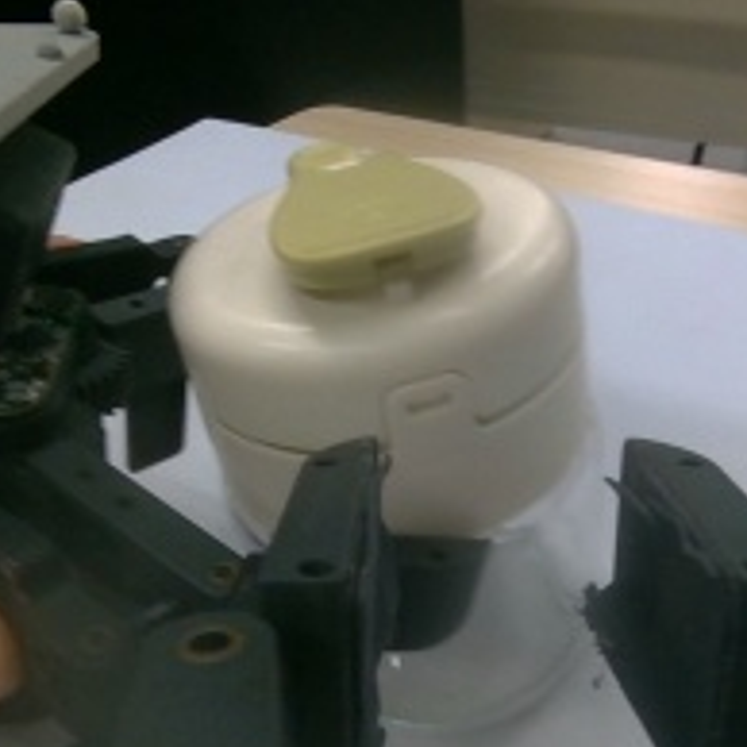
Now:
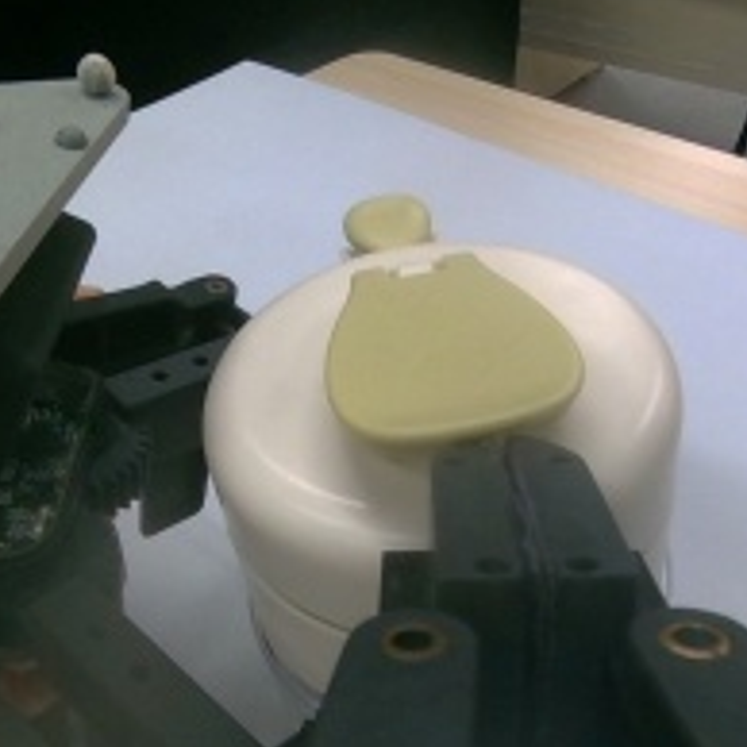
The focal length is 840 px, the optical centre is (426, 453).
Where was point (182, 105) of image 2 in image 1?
[148, 159]
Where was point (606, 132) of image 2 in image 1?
[545, 152]
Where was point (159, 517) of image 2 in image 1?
[144, 452]
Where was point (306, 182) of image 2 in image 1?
hidden
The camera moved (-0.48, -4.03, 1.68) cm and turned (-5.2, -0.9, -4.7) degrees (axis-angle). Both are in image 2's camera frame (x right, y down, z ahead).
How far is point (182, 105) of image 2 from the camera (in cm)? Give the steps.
In image 1: (148, 159)
Lens distortion: small
Corrected for the turn = (148, 159) rotated by (5.2, 0.9, 4.7) degrees = (181, 50)
Disparity in y = 50 − 105 = -55 px
Pixels from centre = 50 − 453 = -403 px
Depth = (focal length × move down − pixels from centre × move ahead) / disparity = (840 × (-4.03) − (-403) × 1.68) / (-55) = (-3385.2 − (-677.04)) / (-55) = -2708.16 / (-55) = 49.2 cm
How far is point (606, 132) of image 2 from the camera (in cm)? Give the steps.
In image 1: (545, 152)
Lens distortion: small
Corrected for the turn = (545, 152) rotated by (5.2, 0.9, 4.7) degrees = (592, 74)
Disparity in y = 74 − 132 = -58 px
Pixels from centre = 74 − 453 = -379 px
Depth = (focal length × move down − pixels from centre × move ahead) / disparity = (840 × (-4.03) − (-379) × 1.68) / (-58) = (-3385.2 − (-636.72)) / (-58) = -2748.48 / (-58) = 47.4 cm
